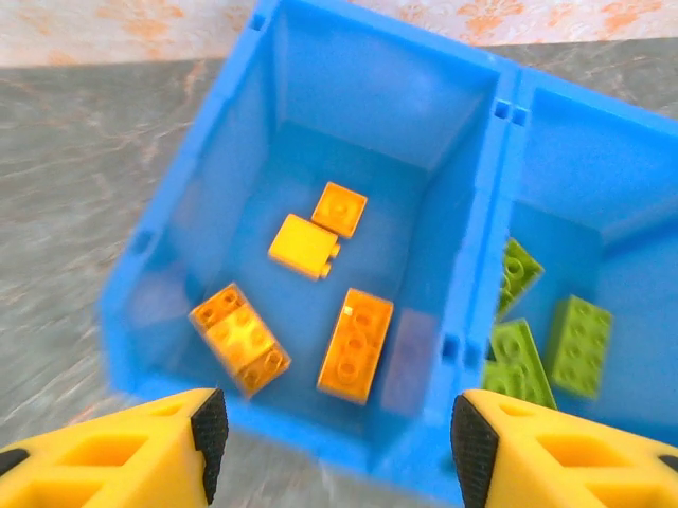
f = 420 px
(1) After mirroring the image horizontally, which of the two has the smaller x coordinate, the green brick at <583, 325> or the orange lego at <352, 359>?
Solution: the green brick
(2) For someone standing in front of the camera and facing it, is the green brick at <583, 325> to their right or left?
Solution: left
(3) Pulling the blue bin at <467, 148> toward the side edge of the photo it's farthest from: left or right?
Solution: left
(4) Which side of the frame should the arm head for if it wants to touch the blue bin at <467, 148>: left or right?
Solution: right
